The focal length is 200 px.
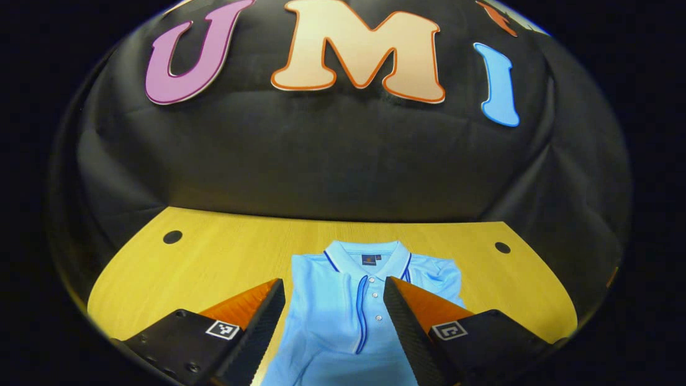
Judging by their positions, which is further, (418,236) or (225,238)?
(418,236)

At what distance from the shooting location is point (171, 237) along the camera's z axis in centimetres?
32.3

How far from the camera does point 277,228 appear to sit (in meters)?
0.42

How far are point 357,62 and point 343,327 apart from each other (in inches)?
18.78

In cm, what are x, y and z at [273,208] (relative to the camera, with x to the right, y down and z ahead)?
(-16.2, 4.1, 44.0)

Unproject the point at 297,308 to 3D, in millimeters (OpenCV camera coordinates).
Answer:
(-63, 184, 230)

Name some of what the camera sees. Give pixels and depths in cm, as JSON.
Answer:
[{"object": "black cloth wall", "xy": [325, 161], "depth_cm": 38.5}, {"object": "light blue polo shirt", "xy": [343, 321], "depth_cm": 21.5}, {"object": "yellow wood-grain tabletop", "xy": [213, 266], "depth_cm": 28.3}]

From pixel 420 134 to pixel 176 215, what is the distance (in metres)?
0.65

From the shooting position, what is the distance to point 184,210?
1.413 ft

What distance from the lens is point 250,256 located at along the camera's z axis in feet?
1.07

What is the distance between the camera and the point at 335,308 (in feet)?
0.78

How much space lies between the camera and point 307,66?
28.2 centimetres

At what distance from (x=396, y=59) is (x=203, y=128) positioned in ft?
1.35

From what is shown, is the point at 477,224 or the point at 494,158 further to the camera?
the point at 477,224

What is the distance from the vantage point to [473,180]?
42.9cm

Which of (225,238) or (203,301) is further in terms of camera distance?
(225,238)

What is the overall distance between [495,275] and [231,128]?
2.098 ft

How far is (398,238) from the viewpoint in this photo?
0.41 meters
